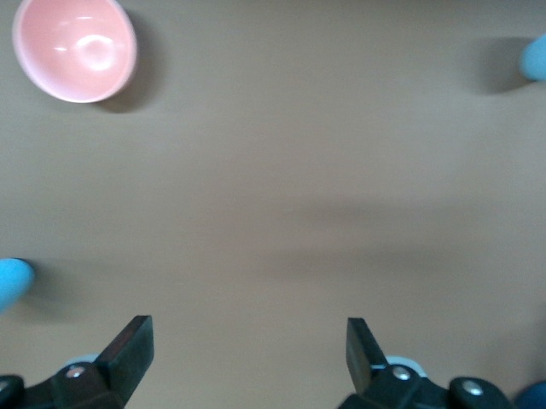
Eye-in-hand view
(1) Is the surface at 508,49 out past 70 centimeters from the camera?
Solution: nope
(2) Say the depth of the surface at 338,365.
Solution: roughly 54.9 centimeters
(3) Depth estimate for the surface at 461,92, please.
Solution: roughly 47.8 centimeters
